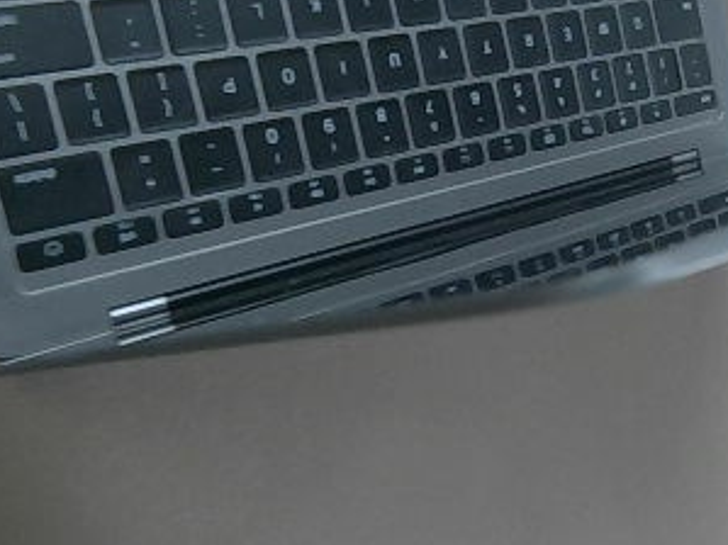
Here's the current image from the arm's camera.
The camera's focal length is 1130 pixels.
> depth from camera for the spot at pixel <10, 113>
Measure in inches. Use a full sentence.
The spot at pixel <10, 113> is at a depth of 11.3 inches.
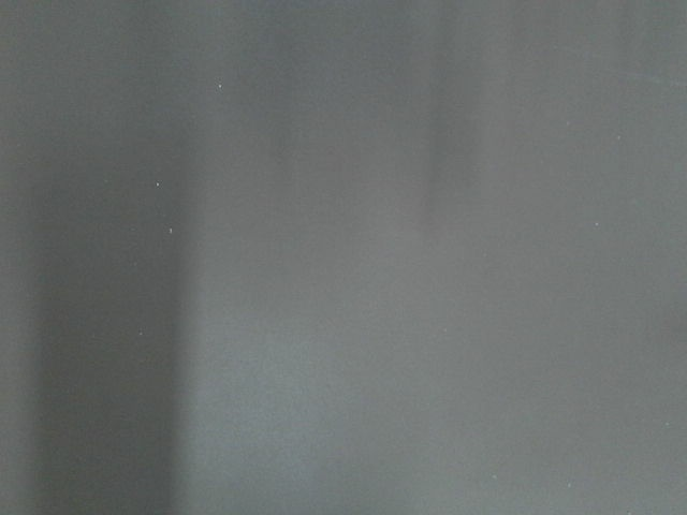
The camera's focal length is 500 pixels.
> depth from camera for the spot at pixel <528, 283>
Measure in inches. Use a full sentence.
The spot at pixel <528, 283> is at a depth of 14.1 inches.
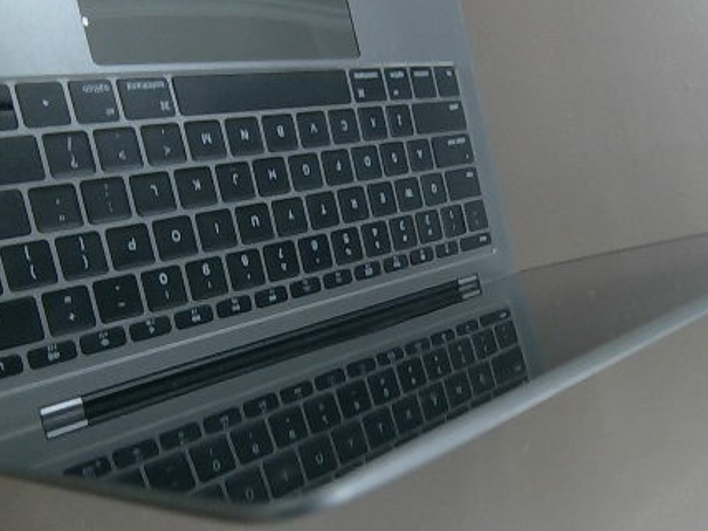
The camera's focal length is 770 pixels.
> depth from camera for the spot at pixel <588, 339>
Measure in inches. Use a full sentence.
The spot at pixel <588, 339> is at a depth of 6.5 inches.
